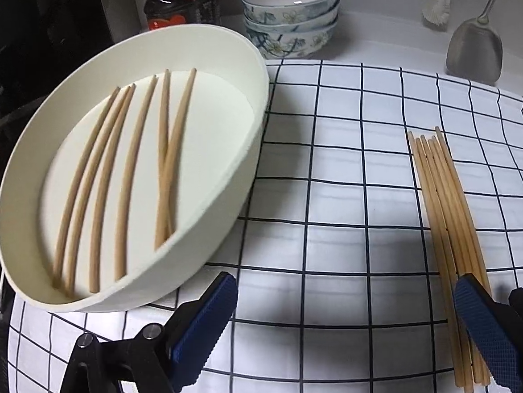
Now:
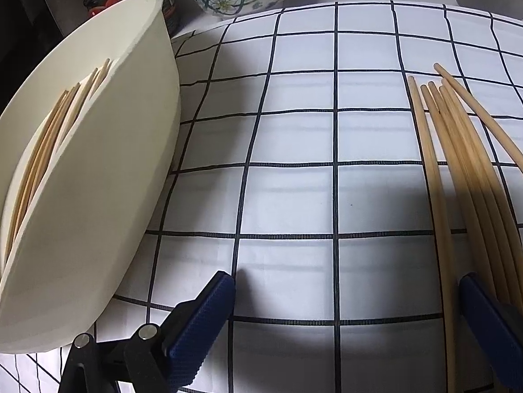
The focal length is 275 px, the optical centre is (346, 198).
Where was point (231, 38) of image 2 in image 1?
[284, 80]
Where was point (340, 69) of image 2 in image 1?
[364, 120]
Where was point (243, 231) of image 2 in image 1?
[309, 220]
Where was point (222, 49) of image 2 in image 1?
[277, 88]
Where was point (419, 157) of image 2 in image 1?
[415, 185]
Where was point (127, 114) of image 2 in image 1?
[257, 139]
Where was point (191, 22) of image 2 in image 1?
hidden
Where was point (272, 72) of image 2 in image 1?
[317, 115]
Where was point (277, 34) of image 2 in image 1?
[320, 85]
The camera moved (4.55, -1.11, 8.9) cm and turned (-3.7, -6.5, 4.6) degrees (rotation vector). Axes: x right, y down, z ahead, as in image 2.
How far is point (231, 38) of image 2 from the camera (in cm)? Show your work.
Match in image 1: (284, 80)
Lens distortion: too large to triangulate
Depth ≈ 18.1 cm
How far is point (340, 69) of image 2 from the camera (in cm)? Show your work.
Match in image 1: (364, 120)
Lens distortion: too large to triangulate
Depth ≈ 17.4 cm
